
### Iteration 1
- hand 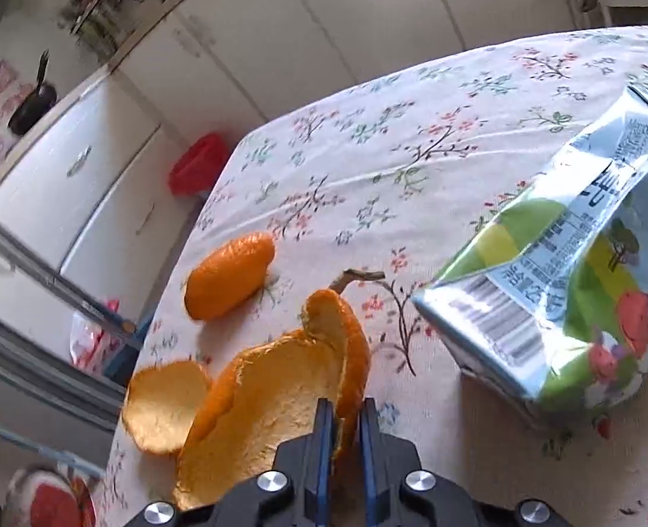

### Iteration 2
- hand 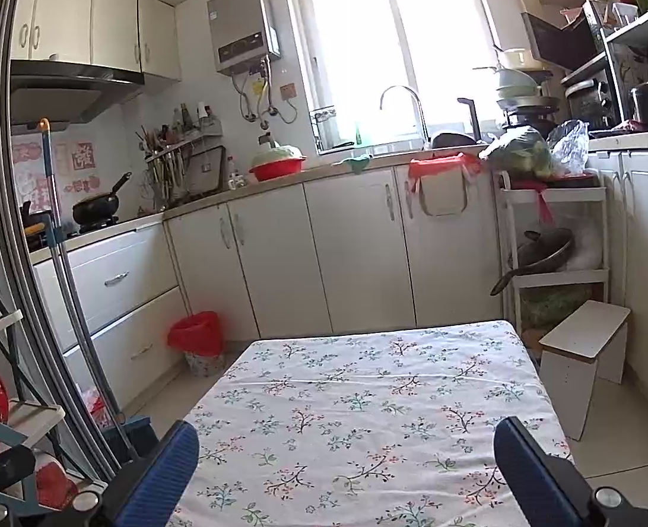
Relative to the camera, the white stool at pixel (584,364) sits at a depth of 70.0 cm.
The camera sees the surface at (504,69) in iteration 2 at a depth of 131.3 cm.
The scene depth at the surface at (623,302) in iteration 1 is 6.7 cm.
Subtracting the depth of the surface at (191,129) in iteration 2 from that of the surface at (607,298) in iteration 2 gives -105.9 cm.
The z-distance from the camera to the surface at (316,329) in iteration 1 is 13.5 cm.
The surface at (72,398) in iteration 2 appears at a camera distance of 61.0 cm.
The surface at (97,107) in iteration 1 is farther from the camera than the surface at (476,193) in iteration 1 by 90.6 cm.
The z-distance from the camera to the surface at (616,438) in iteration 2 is 64.9 cm.
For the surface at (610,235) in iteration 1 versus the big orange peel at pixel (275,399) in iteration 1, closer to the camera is the surface at (610,235) in iteration 1.
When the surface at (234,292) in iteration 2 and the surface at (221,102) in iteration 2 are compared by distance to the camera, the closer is the surface at (234,292) in iteration 2.
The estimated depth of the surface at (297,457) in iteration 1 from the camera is 8.7 cm.
